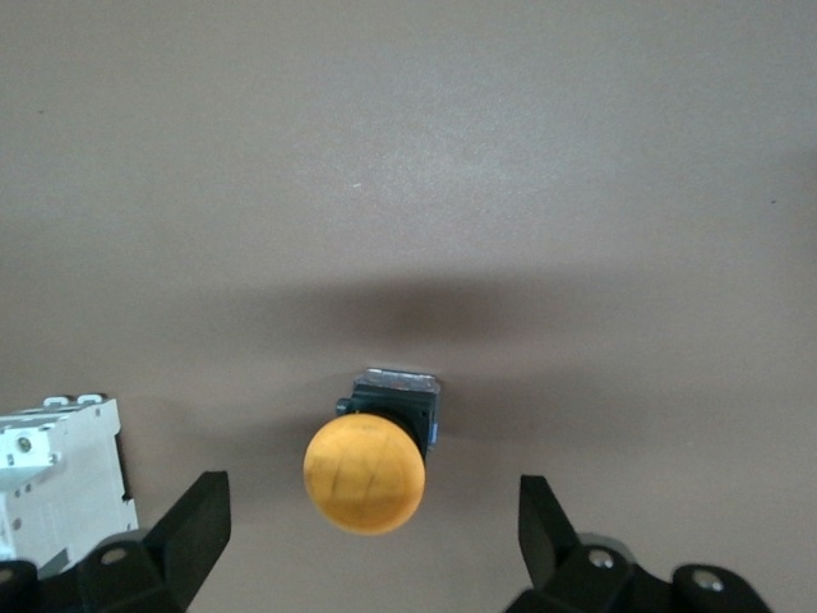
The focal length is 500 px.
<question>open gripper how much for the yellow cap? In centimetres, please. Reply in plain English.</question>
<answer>The estimated width of the yellow cap is 3.9 cm.</answer>
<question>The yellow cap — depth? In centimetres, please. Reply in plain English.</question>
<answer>Looking through the camera, the yellow cap is about 15.0 cm away.</answer>
